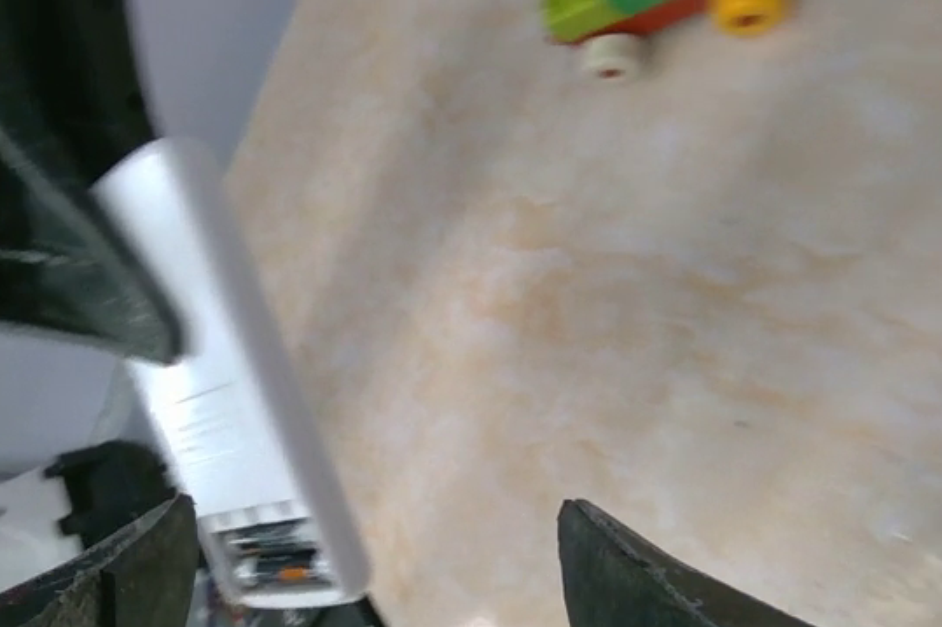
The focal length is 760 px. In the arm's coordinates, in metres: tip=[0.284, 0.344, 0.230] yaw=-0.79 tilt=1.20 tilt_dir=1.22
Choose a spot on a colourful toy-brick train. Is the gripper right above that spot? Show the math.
Colourful toy-brick train: pixel (605, 20)
Going straight down, the gripper lands at: (789, 515)
Gap right in the picture ≈ -0.048 m
Gap up in the picture ≈ 0.217 m
Picture right, in the arm's axes = (cos(yaw), sin(yaw)) = (cos(-0.79), sin(-0.79)) = (0.704, -0.710)
Picture up, in the arm's axes = (-sin(yaw), cos(yaw)) = (0.710, 0.704)
Move = gap right × picture right + gap up × picture up = -0.048 × (0.704, -0.710) + 0.217 × (0.710, 0.704) = (0.120, 0.187) m
New position = tip + move = (0.284, 0.344) + (0.120, 0.187) = (0.404, 0.531) m
Distance to move = √(0.120² + 0.187²) = 0.222 m
Lined up (within 0.02 m)? 0.222 ≥ 0.02, so no
